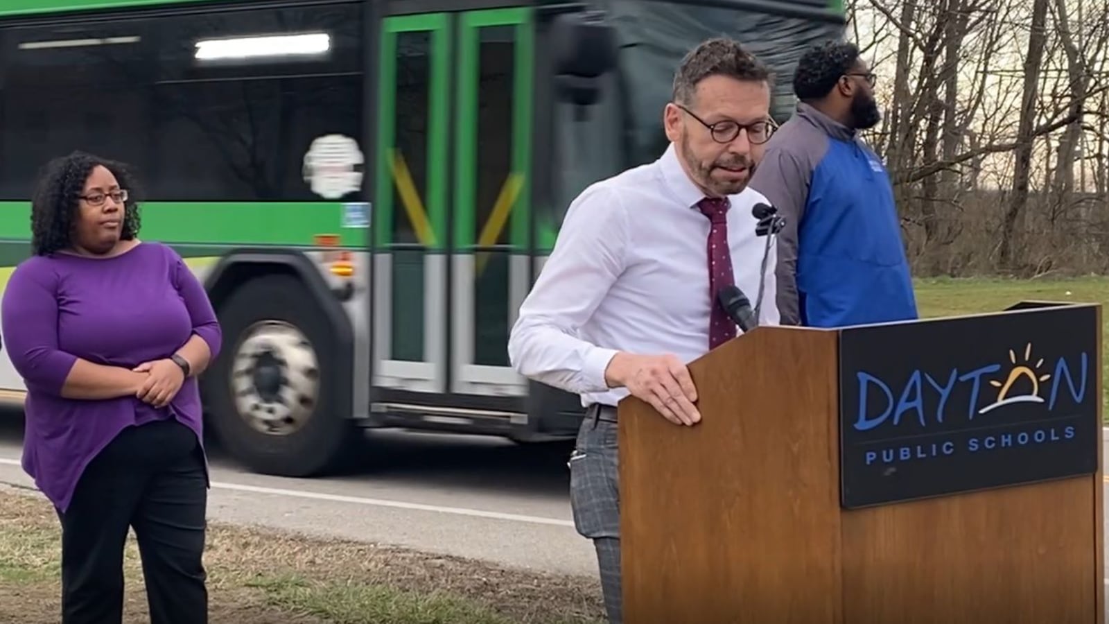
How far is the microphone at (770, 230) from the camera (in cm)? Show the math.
Opposite edges: (756, 203), (759, 321)
Real size across the view ≈ 24.5 cm
Size in pixels = √((759 - 756)² + (321 - 203)²) = 118 px
Focal length ≈ 1770 px
Distance from the camera = focal length · real size / size in pixels = 1770 · 24.5 / 118 = 367.5 cm
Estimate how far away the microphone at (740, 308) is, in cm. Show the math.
Opposite edges: (723, 287), (753, 328)
Real size across the view ≈ 10.2 cm
Size in pixels = √((753 - 723)² + (328 - 287)²) = 51 px
Distance from the camera = focal length · real size / size in pixels = 1770 · 10.2 / 51 = 354.0 cm
